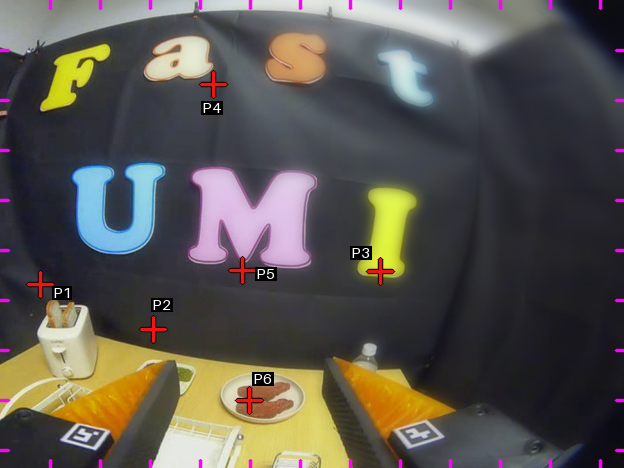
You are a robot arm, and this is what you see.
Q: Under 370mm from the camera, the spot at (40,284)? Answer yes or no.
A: No
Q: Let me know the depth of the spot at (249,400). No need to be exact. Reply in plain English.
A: It's about 565mm away.
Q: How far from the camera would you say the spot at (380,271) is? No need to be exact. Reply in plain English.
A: It's roughly 900mm from the lens.
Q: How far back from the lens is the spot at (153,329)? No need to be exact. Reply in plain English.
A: Maybe 791mm.
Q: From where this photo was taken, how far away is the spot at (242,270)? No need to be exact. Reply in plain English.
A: That's 828mm.
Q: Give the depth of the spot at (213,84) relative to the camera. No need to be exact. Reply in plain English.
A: 743mm, roughly.
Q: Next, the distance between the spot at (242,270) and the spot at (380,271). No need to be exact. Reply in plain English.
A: ~426mm
